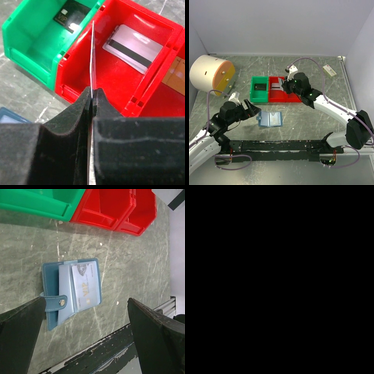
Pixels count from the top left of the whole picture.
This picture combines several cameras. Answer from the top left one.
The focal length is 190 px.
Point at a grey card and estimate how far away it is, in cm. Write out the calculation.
Position in the image: (134, 48)
Edge pixels: (123, 60), (141, 33)
Span in the image = √((141 - 123)² + (60 - 33)²) = 32 px
True span ≈ 5.8 cm
Depth = focal length × true span / span in the image = 190 × 5.8 / 32 = 34.4 cm
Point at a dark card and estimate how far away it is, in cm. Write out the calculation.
Position in the image: (67, 17)
Edge pixels: (62, 26), (80, 2)
Span in the image = √((80 - 62)² + (26 - 2)²) = 30 px
True span ≈ 5.9 cm
Depth = focal length × true span / span in the image = 190 × 5.9 / 30 = 37.4 cm
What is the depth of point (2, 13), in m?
0.406
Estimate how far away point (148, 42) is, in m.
0.334
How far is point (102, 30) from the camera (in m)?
0.311
